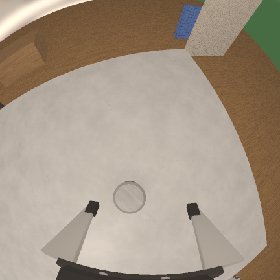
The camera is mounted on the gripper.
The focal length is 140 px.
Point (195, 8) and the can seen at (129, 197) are 232 centimetres apart.
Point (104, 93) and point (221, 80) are 187 centimetres apart.
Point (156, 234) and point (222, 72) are 220 centimetres apart.
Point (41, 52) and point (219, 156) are 233 centimetres apart.
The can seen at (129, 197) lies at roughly 21 centimetres from the camera.
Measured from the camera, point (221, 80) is 161 centimetres away.
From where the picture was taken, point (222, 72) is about 166 centimetres away.
